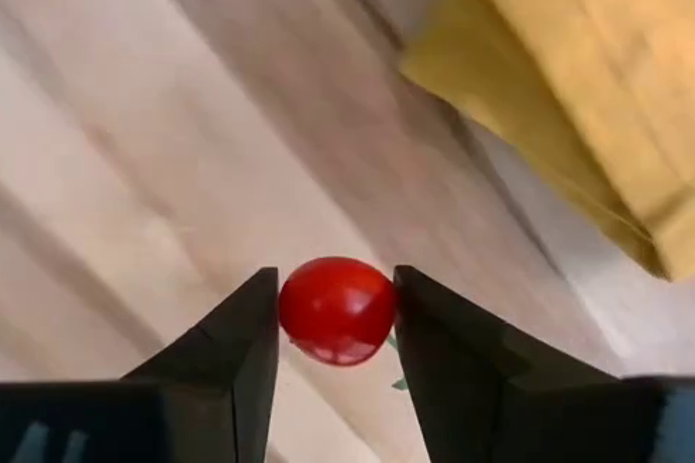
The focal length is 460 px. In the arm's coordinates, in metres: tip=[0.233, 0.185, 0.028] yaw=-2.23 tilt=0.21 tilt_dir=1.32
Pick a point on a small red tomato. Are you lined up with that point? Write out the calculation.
Small red tomato: at (335, 311)
Where the gripper would land: (342, 285)
Error right in the picture ≈ 0.000 m
Error up in the picture ≈ 0.002 m
Picture right, in the arm's axes = (cos(yaw), sin(yaw)) = (cos(-2.23), sin(-2.23)) = (-0.612, -0.790)
Picture up, in the arm's axes = (-sin(yaw), cos(yaw)) = (0.790, -0.612)
Move = error right × picture right + error up × picture up = 0.000 × (-0.612, -0.790) + 0.002 × (0.790, -0.612) = (0.002, -0.001) m
Goal = tip + move = (0.233, 0.185) + (0.002, -0.001) = (0.235, 0.184) m
Distance to move = √(0.002² + (-0.001)²) = 0.002 m
Lined up (within 0.02 m)? 0.002 < 0.02, so yes
